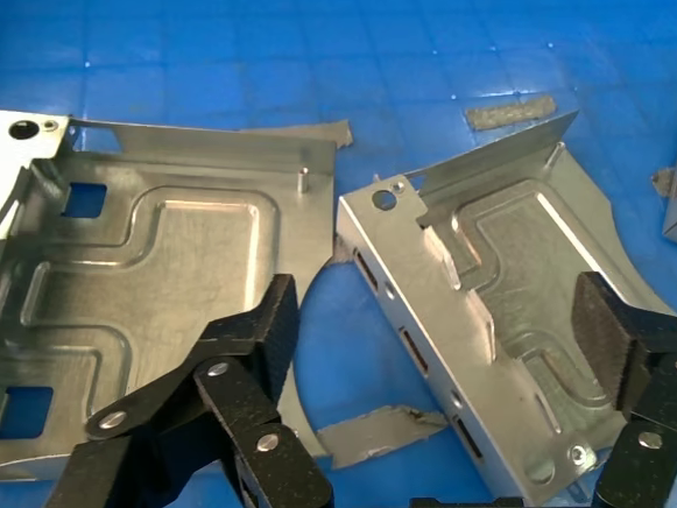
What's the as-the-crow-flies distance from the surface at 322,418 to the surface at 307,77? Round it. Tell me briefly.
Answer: Approximately 20 centimeters.
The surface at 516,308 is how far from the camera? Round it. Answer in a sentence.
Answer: The camera is 23 centimeters from the surface at 516,308.
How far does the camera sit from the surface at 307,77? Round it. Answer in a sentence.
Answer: It's roughly 31 centimeters from the lens.
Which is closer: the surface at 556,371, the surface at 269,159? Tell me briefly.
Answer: The surface at 556,371, it seems.
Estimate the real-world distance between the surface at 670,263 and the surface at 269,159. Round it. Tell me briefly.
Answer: Estimated: 23 centimeters.
